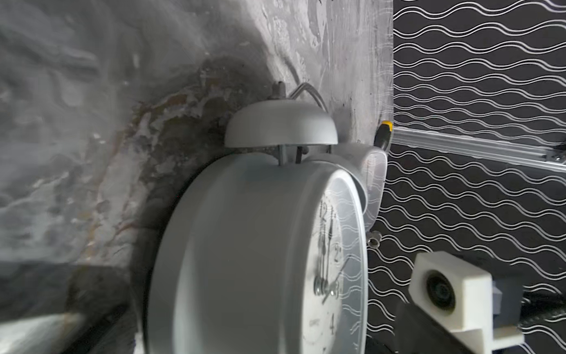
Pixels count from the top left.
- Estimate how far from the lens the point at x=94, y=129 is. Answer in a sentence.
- The point at x=94, y=129 sits about 3.1 in away.
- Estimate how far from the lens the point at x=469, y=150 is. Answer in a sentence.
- The point at x=469, y=150 sits about 31.3 in away.
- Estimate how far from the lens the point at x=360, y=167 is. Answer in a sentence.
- The point at x=360, y=167 sits about 10.7 in away.
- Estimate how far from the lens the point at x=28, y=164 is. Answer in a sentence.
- The point at x=28, y=164 sits about 2.6 in away.
